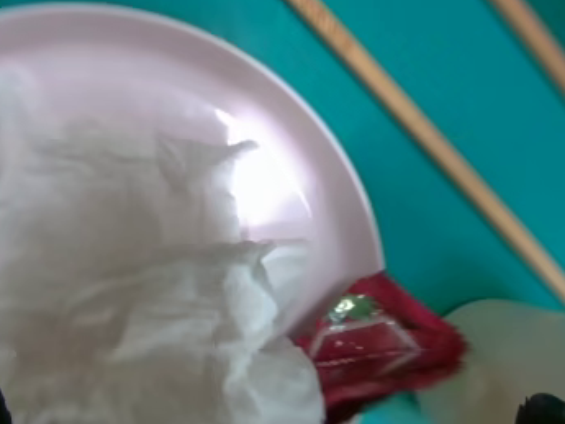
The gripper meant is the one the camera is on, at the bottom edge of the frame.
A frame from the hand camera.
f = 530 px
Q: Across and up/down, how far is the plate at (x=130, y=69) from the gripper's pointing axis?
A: You'd move 4.2 cm left and 4.3 cm up.
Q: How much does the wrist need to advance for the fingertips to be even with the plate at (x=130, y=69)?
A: That'd be 10.2 cm.
